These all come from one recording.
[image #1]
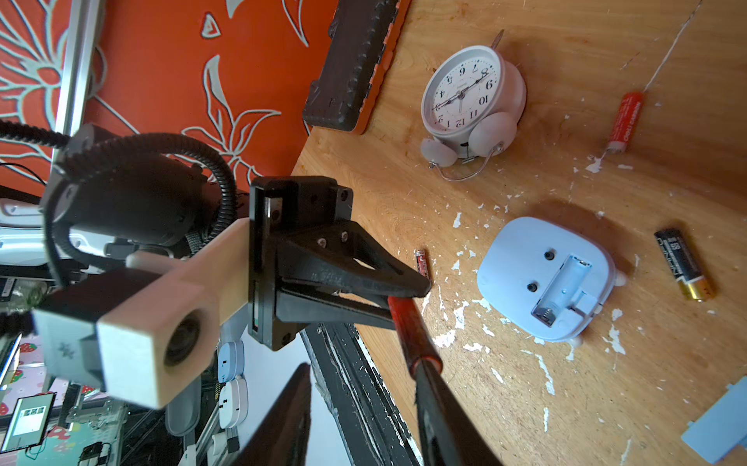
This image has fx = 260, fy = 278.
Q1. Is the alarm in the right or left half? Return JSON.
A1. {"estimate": "right"}

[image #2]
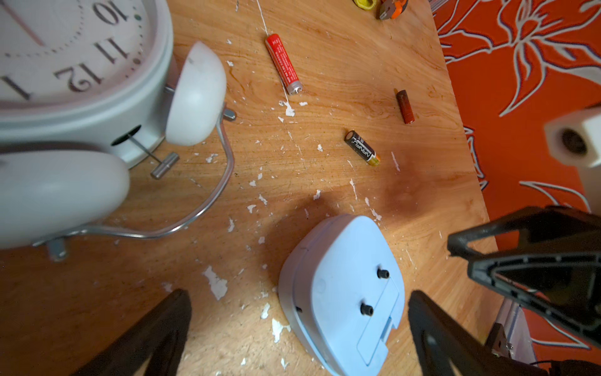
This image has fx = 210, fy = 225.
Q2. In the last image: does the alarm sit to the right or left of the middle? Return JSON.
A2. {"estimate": "left"}

